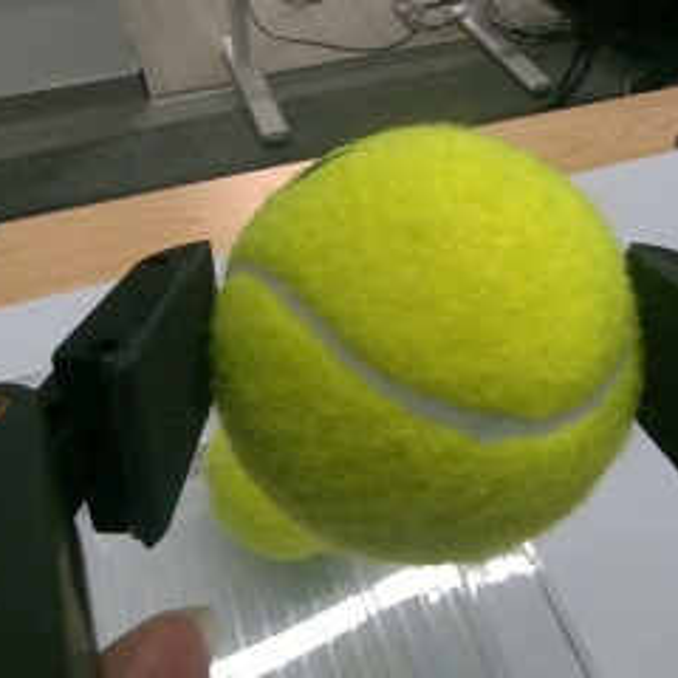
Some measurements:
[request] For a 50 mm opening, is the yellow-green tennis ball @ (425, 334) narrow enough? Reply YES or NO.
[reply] NO.
